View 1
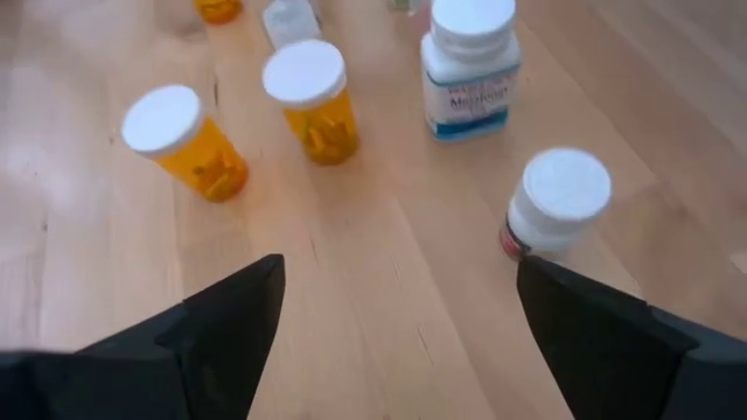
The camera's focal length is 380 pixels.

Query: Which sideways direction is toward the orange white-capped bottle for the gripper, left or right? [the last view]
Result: Left
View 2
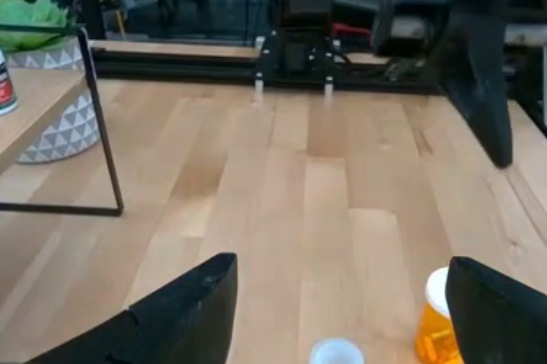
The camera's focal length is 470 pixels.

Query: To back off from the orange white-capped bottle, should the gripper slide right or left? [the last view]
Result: Left
